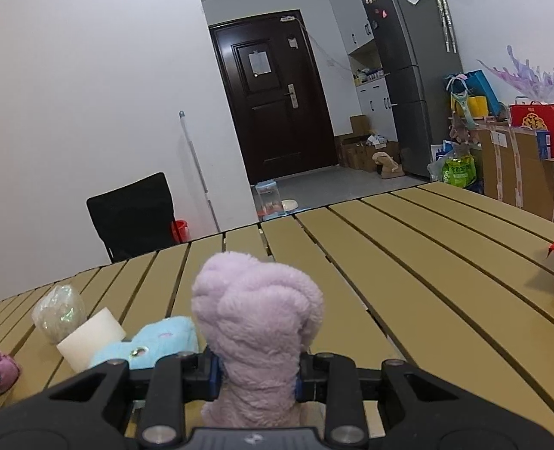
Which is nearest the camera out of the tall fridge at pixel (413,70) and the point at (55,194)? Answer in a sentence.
Between the tall fridge at pixel (413,70) and the point at (55,194), the one closer to the camera is the point at (55,194).
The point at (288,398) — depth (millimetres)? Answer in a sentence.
Along the camera's viewing axis, the point at (288,398) is 96 mm out.
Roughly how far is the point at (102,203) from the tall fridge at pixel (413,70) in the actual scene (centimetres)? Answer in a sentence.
A straight line from the point at (102,203) to the tall fridge at pixel (413,70) would be 229.8 cm long.
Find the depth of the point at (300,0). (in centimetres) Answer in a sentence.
The range from the camera to the point at (300,0) is 342.2 cm.
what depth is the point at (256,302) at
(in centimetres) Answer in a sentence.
The z-distance from the camera to the point at (256,302) is 9.4 cm.
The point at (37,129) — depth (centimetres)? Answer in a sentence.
From the viewpoint of this photo, the point at (37,129) is 140.9 cm away.
